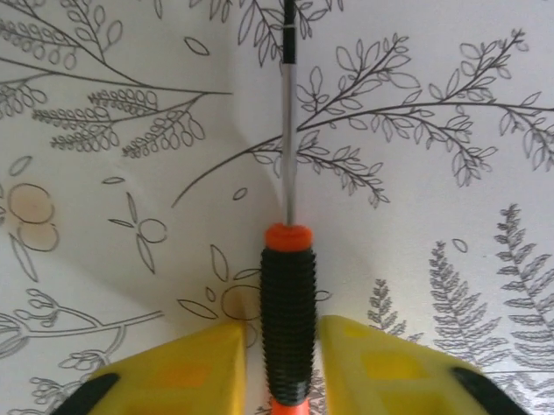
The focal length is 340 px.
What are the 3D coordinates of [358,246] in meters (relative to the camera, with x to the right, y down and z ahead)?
(0.021, 0.010, 0.087)

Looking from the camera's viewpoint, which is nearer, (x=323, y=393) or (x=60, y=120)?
(x=60, y=120)

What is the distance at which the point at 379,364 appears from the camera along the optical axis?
71mm

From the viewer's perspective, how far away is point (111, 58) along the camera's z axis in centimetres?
7.4

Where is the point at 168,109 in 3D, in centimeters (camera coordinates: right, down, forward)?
(-2.4, -2.2, 7.7)

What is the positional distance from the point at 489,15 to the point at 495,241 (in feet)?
0.175

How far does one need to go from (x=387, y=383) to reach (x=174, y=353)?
43 mm

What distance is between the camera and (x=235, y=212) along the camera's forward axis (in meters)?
0.083

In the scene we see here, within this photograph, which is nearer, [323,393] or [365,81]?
[365,81]

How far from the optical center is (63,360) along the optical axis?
0.308 ft

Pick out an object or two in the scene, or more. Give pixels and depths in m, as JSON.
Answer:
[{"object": "orange-and-black screwdriver", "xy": [289, 287], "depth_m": 0.082}]

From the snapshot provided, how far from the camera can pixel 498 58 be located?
0.247 feet

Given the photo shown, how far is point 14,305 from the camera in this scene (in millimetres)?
89

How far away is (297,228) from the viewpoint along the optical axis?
84mm

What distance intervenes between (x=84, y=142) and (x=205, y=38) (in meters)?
0.036

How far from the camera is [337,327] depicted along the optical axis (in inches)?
3.22

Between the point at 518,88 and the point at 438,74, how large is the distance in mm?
19
